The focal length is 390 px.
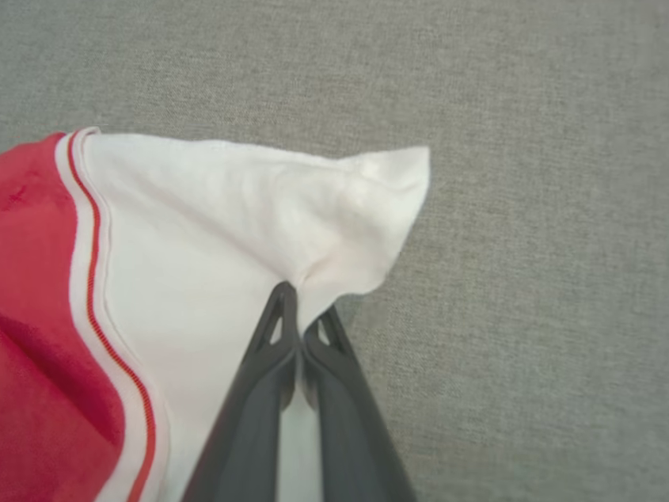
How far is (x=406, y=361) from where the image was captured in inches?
5.79

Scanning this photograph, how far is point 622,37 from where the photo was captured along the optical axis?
0.622ft

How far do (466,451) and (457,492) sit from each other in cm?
1.4

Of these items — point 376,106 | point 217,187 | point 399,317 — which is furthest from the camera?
point 376,106

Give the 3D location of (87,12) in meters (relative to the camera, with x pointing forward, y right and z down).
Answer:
(0.191, -0.131, -0.128)

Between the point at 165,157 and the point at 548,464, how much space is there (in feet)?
0.567

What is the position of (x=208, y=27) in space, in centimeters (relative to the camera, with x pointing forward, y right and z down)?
(18.7, -6.2, -11.2)

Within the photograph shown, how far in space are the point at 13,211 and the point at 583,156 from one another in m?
0.234

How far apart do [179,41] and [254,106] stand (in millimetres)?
57

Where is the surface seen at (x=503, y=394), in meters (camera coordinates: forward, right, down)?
(0.146, 0.060, 0.052)

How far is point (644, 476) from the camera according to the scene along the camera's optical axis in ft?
0.465

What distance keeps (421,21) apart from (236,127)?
102mm

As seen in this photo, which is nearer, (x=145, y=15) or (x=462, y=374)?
(x=462, y=374)

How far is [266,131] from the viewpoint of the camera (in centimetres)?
17.0

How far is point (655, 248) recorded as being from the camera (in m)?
0.162

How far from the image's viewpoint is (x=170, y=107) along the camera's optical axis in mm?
172

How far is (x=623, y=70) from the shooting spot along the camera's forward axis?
0.184m

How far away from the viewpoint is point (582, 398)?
14.7 cm

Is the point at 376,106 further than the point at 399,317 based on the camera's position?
Yes

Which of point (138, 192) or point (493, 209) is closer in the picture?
point (138, 192)

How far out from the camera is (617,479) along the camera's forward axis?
0.463 ft

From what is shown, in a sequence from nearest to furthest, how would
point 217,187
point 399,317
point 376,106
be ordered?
point 217,187 → point 399,317 → point 376,106

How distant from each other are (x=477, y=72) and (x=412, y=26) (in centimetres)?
3.8
